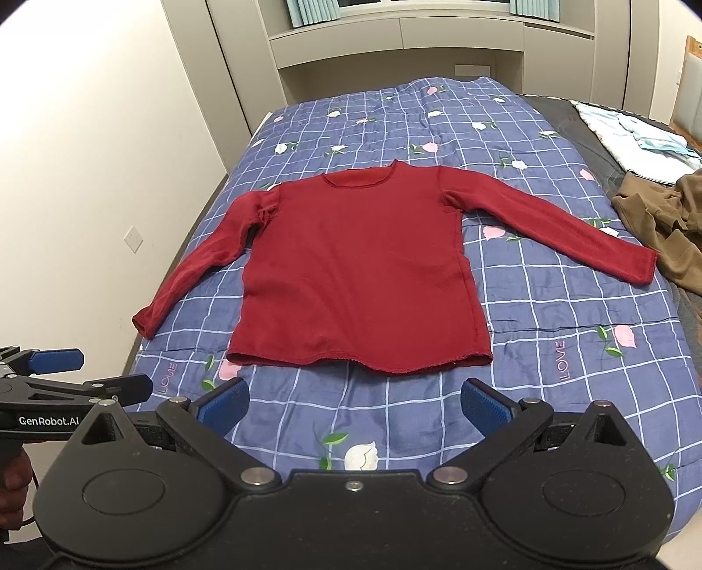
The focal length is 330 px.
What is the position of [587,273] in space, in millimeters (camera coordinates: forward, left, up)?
(433, -377, 47)

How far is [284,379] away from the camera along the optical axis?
0.430 meters

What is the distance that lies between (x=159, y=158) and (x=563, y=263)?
67.29 inches

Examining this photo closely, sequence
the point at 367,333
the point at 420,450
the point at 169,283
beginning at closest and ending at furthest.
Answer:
the point at 420,450, the point at 367,333, the point at 169,283

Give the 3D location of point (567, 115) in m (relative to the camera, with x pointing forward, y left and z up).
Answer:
(0.895, -0.808, 0.712)

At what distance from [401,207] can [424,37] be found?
1360 millimetres

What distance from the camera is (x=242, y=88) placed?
1.501m

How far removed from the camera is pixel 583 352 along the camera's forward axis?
1.182 ft

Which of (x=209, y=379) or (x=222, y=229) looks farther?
(x=222, y=229)

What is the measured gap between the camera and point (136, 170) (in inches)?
46.20

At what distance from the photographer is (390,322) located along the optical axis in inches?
17.48

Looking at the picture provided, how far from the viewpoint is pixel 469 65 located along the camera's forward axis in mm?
1707

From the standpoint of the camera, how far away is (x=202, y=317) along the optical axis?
52.3 centimetres

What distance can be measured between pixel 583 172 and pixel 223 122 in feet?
6.232

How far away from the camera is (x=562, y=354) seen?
369 mm

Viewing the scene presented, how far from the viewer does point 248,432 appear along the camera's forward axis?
0.382 m

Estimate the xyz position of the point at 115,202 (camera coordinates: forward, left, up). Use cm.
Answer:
(107.5, 101.8, 42.8)

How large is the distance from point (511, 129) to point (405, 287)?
0.663 m

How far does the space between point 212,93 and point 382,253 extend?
5.763 ft

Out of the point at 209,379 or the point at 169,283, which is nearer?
the point at 209,379

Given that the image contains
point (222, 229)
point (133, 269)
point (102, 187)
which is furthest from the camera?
point (133, 269)

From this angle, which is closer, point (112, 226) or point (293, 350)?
point (293, 350)

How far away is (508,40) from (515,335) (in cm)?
170.7
